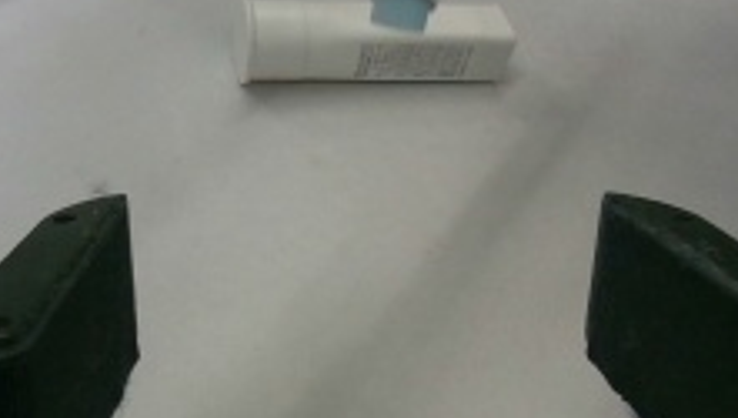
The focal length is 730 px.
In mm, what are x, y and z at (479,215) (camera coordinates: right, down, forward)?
(31, 2, 213)

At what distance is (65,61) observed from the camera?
22.0 cm

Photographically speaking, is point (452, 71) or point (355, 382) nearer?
point (355, 382)

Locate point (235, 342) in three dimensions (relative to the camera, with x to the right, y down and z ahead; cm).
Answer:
(-3.2, 3.2, 17.1)

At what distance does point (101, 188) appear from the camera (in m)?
0.19

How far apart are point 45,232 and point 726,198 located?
0.22 m

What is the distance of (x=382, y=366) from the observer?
6.92 inches

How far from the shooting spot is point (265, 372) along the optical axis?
0.17 metres

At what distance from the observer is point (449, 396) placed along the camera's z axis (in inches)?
6.87

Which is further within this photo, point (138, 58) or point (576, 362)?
point (138, 58)

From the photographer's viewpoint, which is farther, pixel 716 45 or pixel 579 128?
pixel 716 45

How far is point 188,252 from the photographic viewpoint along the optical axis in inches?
7.28

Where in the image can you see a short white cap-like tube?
[375, 41]

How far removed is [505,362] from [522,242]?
40 millimetres

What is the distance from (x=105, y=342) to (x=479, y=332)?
0.388 feet

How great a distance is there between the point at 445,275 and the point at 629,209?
0.333ft

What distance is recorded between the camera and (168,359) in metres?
0.17

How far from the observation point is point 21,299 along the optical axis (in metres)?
0.07
